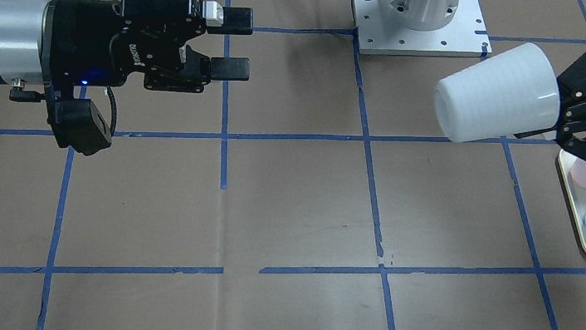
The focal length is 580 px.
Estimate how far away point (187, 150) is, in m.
0.950
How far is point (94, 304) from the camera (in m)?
0.823
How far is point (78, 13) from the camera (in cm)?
48.3
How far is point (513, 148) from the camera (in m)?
0.983
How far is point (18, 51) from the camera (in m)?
0.481
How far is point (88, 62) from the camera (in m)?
0.489
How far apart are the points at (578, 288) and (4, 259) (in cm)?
84.8
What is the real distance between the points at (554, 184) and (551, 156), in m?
0.060
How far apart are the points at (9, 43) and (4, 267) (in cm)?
46.2
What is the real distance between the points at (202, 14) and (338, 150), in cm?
53.4
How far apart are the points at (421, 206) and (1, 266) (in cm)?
64.1
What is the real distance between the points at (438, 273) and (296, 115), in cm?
35.0
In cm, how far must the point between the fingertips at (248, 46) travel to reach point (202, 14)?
7.0
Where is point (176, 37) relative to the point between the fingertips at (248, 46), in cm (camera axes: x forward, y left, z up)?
-4.8, 5.8, -0.5
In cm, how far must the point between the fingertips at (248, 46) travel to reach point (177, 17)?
9.1
